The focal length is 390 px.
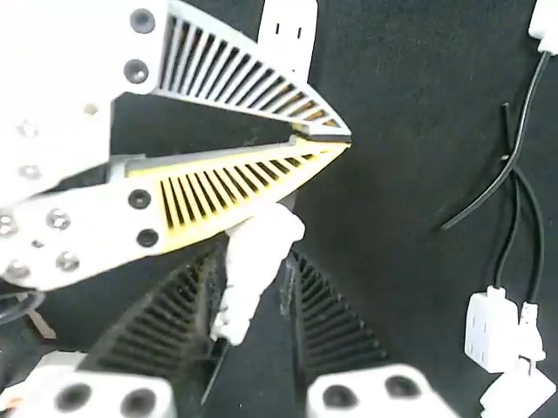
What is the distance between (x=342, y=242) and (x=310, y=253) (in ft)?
0.074

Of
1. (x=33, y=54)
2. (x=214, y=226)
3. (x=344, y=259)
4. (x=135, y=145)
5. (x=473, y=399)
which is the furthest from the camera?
(x=473, y=399)

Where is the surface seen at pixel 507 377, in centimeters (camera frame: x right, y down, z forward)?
(17.9, 13.4, 30.4)

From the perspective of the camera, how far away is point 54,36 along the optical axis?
79 millimetres

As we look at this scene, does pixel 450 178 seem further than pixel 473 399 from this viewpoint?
No

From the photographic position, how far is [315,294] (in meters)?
0.106

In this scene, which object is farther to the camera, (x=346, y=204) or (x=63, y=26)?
(x=346, y=204)

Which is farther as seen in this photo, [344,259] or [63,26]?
[344,259]

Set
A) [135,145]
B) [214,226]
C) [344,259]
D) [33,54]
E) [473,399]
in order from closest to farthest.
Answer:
[33,54] < [214,226] < [135,145] < [344,259] < [473,399]

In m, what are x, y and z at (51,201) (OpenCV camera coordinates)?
(-0.051, 0.000, 0.091)

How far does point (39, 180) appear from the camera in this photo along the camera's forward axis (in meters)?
0.087

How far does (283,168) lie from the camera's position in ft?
0.404

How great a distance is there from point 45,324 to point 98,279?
0.048m

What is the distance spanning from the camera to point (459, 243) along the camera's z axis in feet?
0.910

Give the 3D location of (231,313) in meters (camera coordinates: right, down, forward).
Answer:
(-0.013, 0.033, 0.119)

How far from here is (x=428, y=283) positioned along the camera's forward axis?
28.2 cm

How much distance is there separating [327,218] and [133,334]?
0.613ft

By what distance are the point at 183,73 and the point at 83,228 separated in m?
0.045

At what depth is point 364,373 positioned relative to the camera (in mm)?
78

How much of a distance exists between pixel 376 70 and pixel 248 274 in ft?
0.576

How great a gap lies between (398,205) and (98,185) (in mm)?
213

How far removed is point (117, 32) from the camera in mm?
82

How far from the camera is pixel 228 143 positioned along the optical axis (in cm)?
24.4
